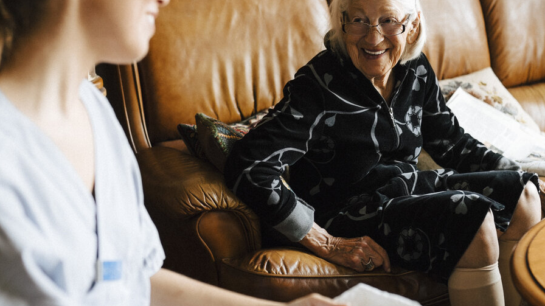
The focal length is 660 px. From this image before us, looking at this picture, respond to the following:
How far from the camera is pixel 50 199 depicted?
724mm

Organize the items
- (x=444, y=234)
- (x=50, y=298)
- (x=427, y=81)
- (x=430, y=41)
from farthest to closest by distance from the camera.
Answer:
(x=430, y=41), (x=427, y=81), (x=444, y=234), (x=50, y=298)

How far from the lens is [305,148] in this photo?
172 cm

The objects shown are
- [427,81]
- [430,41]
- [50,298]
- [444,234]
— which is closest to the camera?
[50,298]

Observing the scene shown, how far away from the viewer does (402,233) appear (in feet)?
5.39

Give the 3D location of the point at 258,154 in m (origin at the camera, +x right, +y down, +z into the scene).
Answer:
(-0.03, 0.00, 1.66)

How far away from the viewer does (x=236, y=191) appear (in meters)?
1.65

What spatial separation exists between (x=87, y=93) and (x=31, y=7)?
21 centimetres

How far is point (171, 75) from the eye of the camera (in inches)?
84.8

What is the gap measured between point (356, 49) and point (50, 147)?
44.9 inches

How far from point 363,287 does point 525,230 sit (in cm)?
96

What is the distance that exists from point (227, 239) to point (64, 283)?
3.12 ft

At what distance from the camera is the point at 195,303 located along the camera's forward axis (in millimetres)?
965

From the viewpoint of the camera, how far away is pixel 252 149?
1667 millimetres

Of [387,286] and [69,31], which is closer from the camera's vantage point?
[69,31]

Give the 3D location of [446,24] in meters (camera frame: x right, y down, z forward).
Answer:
(0.71, -0.52, 2.70)

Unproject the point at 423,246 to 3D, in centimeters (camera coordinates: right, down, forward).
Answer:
(36, 22, 161)

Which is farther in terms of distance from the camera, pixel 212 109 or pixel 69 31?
pixel 212 109

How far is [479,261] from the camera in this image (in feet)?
5.06

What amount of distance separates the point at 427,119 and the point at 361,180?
327 millimetres

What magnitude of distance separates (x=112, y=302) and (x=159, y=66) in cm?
142

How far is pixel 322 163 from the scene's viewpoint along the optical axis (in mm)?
1804

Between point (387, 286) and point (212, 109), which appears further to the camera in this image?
point (212, 109)
